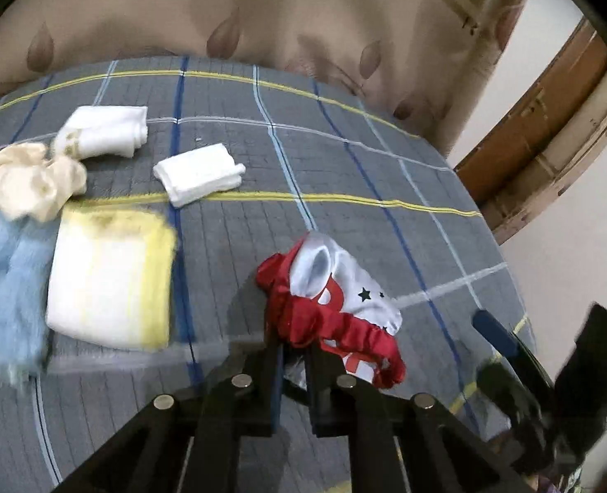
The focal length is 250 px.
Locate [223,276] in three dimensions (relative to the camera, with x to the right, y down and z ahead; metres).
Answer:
(-0.051, 0.019, 0.155)

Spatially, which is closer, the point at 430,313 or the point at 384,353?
the point at 384,353

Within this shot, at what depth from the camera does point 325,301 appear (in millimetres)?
120

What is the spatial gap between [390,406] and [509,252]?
67.16 inches

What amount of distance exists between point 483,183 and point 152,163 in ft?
4.17

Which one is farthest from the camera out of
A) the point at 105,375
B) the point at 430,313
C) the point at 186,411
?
the point at 430,313

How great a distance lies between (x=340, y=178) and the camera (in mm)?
264

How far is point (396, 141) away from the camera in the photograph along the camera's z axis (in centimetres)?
40.8

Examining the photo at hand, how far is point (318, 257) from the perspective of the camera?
125 mm

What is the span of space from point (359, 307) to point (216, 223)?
113 mm

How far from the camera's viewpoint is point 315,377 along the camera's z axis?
3.25 inches

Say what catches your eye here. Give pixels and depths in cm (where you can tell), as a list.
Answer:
- small white folded cloth (198,174): 17.1 cm
- grey plaid bed cover (379,164): 32.6 cm
- light blue cloth (3,291)

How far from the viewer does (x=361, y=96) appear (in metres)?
0.44

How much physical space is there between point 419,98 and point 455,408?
58.9 centimetres

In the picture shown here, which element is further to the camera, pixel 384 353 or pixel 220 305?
pixel 220 305

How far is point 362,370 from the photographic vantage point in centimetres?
11.2

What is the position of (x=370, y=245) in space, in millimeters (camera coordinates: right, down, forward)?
(61, -1, 227)

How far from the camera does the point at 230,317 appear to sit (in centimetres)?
14.3
